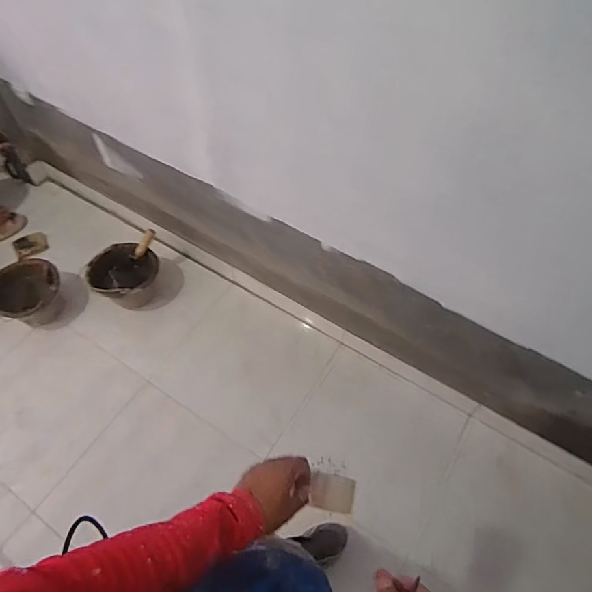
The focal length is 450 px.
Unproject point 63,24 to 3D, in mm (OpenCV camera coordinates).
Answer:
(-714, -836, 1395)

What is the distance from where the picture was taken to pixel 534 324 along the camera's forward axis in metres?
1.123

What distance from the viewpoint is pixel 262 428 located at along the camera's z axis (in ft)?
4.922

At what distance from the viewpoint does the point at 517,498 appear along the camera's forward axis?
1442 mm

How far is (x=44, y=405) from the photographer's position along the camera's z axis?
5.086ft

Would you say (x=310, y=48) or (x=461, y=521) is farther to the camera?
(x=461, y=521)

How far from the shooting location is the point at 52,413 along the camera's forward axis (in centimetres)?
153.5

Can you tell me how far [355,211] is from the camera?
1179 mm

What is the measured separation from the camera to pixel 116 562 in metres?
0.411

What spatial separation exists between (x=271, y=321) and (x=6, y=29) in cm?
134.1

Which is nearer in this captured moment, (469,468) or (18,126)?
(469,468)

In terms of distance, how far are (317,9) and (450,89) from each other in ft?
1.067

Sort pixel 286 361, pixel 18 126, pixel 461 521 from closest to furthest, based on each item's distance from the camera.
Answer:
pixel 461 521, pixel 286 361, pixel 18 126

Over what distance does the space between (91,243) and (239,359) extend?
2.764 ft

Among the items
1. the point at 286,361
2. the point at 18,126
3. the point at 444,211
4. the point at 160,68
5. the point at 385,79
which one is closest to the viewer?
the point at 385,79

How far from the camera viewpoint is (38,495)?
1.366m

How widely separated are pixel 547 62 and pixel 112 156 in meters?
1.369

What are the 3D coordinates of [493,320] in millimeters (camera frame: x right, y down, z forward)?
(515, 63, 1180)

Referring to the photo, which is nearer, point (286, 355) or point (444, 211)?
point (444, 211)

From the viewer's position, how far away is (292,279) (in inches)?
64.36

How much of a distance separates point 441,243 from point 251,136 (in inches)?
22.27

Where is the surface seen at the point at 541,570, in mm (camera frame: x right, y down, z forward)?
(728, 816, 1348)

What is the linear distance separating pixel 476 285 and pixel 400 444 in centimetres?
63.1
